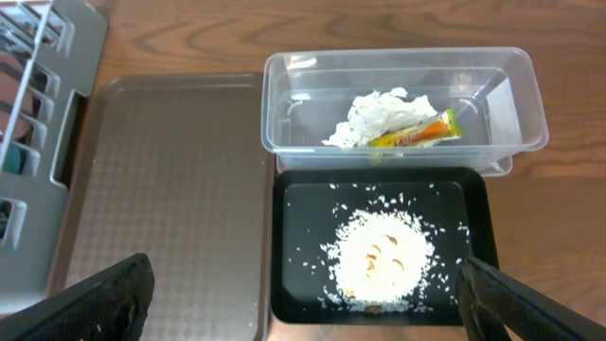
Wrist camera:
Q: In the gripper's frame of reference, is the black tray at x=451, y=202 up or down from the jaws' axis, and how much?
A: down: 14.2 cm
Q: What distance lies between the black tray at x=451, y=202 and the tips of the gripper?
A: 38.0 cm
